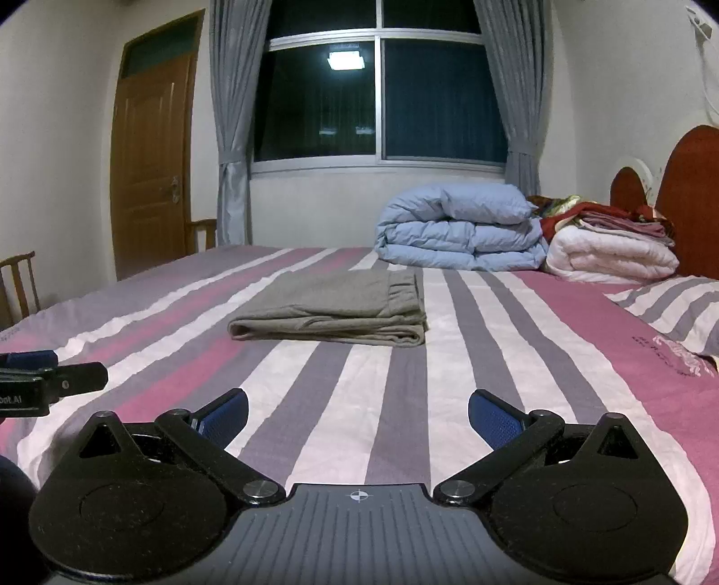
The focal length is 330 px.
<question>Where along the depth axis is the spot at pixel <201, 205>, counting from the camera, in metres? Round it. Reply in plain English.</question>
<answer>The spot at pixel <201, 205> appears at a camera distance of 1.9m.</answer>
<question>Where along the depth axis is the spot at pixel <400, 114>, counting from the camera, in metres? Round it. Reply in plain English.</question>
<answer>The spot at pixel <400, 114> appears at a camera distance of 1.7m.</answer>
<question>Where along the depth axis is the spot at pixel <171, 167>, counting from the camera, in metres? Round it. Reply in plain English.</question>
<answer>The spot at pixel <171, 167> appears at a camera distance of 1.8m.</answer>
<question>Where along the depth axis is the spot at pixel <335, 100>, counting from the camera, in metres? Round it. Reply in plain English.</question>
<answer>The spot at pixel <335, 100> appears at a camera distance of 1.7m.</answer>
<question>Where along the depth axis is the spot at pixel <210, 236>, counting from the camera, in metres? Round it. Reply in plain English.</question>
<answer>The spot at pixel <210, 236> appears at a camera distance of 1.9m.</answer>
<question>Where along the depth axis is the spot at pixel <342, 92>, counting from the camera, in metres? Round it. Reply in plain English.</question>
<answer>The spot at pixel <342, 92> appears at a camera distance of 1.7m.</answer>
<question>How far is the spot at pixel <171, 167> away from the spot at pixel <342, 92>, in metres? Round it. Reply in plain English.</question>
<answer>Straight-line distance, the spot at pixel <171, 167> to the spot at pixel <342, 92>: 1.2m.</answer>
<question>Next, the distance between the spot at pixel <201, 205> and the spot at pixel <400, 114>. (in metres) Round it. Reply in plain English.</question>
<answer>The straight-line distance between the spot at pixel <201, 205> and the spot at pixel <400, 114> is 1.4m.</answer>
